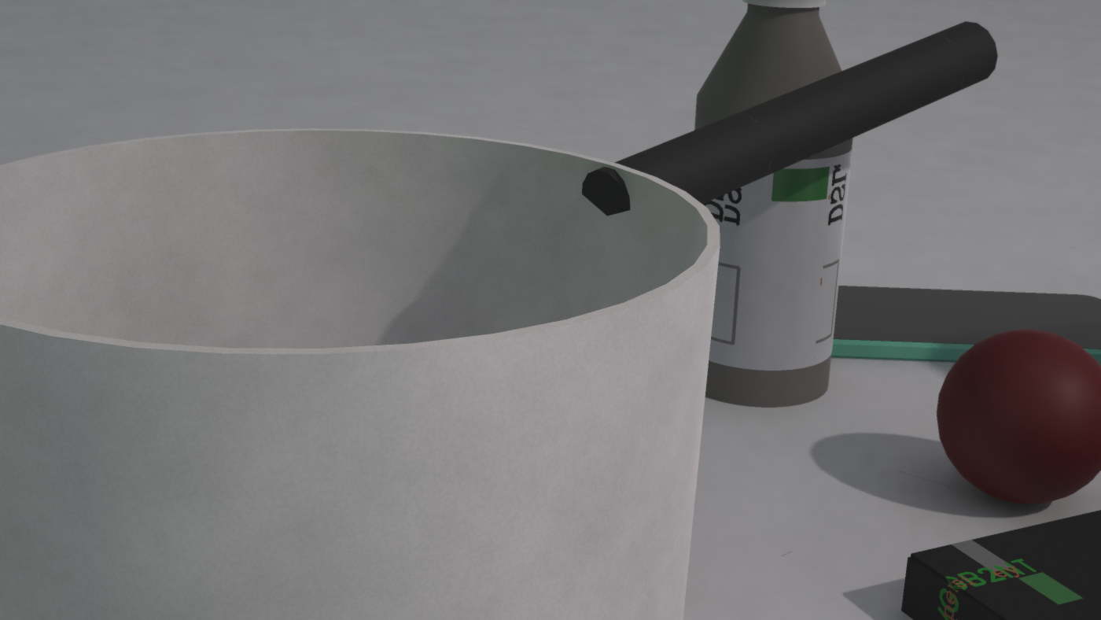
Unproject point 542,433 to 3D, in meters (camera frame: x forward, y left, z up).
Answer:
(0.296, 0.002, -0.025)

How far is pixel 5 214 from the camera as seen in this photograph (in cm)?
40.1

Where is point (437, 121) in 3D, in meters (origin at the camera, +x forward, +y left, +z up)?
(1.038, 0.080, 0.133)

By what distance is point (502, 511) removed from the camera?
296 millimetres

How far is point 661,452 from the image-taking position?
0.329m

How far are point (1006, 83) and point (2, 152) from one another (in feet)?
2.692

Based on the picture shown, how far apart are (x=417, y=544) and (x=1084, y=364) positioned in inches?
10.26

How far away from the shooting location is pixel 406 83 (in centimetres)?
117.7

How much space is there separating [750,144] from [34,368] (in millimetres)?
236

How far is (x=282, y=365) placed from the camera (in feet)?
0.891

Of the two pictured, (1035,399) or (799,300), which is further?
(799,300)

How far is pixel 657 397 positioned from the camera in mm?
321

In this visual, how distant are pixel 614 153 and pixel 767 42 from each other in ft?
1.434

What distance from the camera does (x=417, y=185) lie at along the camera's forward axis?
46.0cm

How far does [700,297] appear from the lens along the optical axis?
33.2 cm

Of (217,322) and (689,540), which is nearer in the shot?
(689,540)

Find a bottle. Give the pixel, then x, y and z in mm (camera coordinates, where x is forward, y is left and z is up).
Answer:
(775,222), at (532, -82, 32)

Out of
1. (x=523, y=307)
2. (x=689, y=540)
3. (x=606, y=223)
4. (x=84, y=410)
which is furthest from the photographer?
(x=523, y=307)
